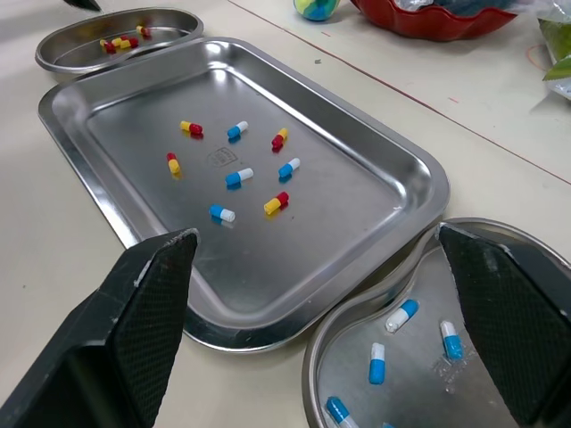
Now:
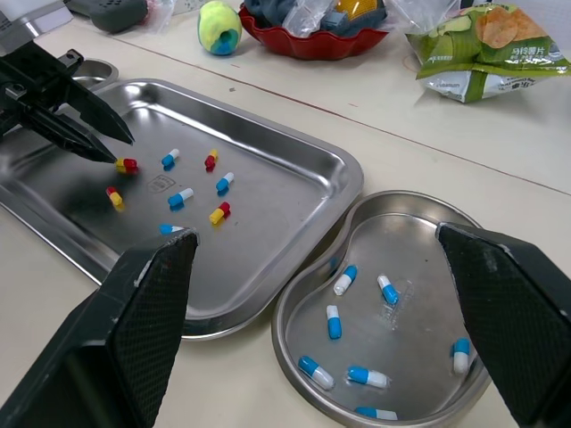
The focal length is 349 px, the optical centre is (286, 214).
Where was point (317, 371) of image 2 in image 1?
[345, 421]
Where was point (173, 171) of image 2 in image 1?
[237, 146]
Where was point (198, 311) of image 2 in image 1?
[231, 313]
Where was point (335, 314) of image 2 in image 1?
[381, 355]
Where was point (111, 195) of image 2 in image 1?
[170, 162]
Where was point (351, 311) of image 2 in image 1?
[400, 356]
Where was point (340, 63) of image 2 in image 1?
[447, 46]
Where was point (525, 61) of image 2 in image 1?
out of view
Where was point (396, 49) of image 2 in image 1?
[521, 37]
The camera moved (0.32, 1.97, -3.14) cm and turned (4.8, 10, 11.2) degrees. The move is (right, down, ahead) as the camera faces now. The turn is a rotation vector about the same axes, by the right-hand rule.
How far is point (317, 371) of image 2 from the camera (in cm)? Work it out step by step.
Same point in image 1: (345, 421)
Lens distortion: small
Without the rotation = (345, 421) rotated by (-4.8, -10, -11.2) degrees = (328, 446)
Disparity in y = 446 - 371 = 75 px
Pixels from centre = 446 - 214 = 232 px
Depth = (focal length * move down - pixels from centre * move ahead) / disparity = (349 * 1.97 - 232 * (-3.14)) / 75 = (687.53 - (-728.48)) / 75 = 1416.01 / 75 = 18.9 cm
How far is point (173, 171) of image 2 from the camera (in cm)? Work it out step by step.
Same point in image 1: (237, 146)
Lens distortion: small
Without the rotation = (237, 146) rotated by (-4.8, -10, -11.2) degrees = (164, 191)
Disparity in y = 191 - 171 = 20 px
Pixels from centre = 191 - 214 = -23 px
Depth = (focal length * move down - pixels from centre * move ahead) / disparity = (349 * 1.97 - (-23) * (-3.14)) / 20 = (687.53 - 72.22) / 20 = 615.31 / 20 = 30.8 cm
